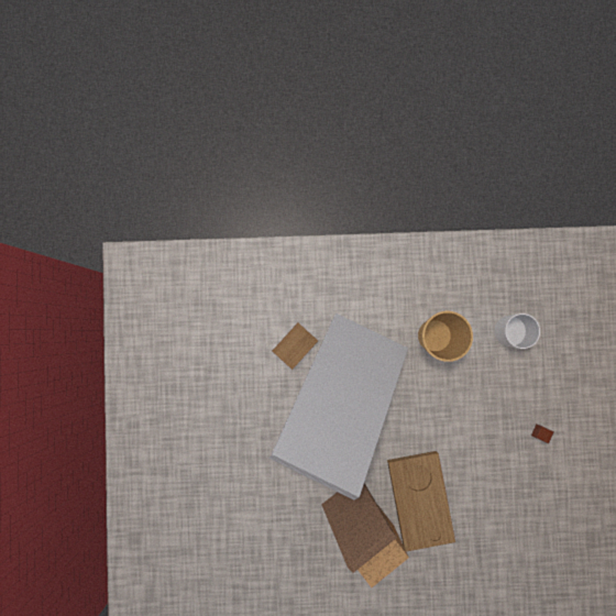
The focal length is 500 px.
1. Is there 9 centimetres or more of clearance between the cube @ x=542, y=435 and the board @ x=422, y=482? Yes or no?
yes
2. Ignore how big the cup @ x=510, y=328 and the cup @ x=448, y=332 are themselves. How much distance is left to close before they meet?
around 7 centimetres
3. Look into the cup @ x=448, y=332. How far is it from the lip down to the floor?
around 7 centimetres
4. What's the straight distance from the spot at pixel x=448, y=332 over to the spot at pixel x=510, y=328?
around 11 centimetres
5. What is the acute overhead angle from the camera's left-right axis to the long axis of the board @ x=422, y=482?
around 80 deg
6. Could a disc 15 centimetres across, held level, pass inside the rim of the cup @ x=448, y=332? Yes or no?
no
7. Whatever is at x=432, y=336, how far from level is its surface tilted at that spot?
around 0 deg
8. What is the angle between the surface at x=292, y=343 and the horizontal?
around 0 deg
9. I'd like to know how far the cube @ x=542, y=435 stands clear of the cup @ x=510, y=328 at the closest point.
around 13 centimetres
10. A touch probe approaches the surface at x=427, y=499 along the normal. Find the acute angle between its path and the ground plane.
around 90 deg
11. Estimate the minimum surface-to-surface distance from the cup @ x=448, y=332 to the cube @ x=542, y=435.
around 19 centimetres
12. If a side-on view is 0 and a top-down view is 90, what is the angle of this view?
around 87 deg
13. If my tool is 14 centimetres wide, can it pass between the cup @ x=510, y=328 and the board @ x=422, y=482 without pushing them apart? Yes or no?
yes
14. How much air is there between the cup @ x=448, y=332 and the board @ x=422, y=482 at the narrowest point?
around 16 centimetres
